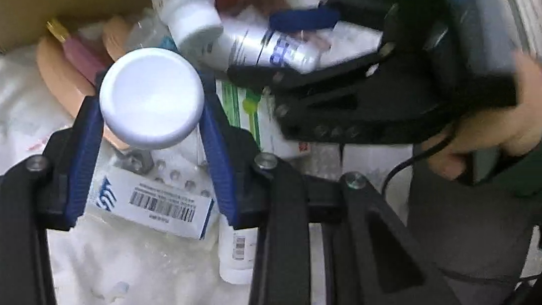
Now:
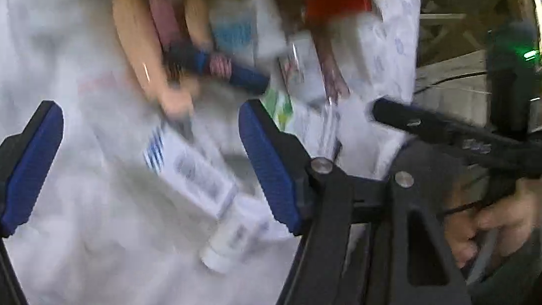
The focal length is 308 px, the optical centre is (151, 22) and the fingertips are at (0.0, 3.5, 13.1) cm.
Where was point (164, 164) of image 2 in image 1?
[119, 204]
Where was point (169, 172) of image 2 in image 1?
[128, 210]
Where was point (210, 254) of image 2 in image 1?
[225, 270]
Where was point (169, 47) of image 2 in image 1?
[97, 83]
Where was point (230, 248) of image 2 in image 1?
[236, 259]
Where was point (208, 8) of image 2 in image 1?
[128, 29]
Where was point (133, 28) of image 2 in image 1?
[60, 80]
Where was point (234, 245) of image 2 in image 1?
[238, 255]
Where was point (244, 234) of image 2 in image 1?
[244, 243]
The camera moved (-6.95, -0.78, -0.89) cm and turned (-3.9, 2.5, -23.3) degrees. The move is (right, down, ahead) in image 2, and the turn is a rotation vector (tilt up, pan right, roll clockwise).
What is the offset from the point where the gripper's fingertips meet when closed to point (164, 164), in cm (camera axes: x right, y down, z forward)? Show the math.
Match in image 1: (119, 204)
Lens distortion: too large to triangulate
Depth by eye: about 16.7 cm
Right of the camera: about 0.8 cm
Down from the camera: about 8.3 cm
Offset = (right, down, depth) - fingertips = (0.8, 8.3, 16.7) - (0.0, 3.5, 13.1) = (0.8, 4.8, 3.6) cm
Between the fingers? no
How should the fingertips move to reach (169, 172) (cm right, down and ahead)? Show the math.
Match in image 1: (128, 210)
Lens distortion: too large to triangulate
Depth by eye: about 16.6 cm
Right of the camera: about 1.1 cm
Down from the camera: about 8.8 cm
Offset = (right, down, depth) - fingertips = (1.1, 8.8, 16.6) - (0.0, 3.5, 13.1) = (1.1, 5.3, 3.5) cm
Between the fingers? no
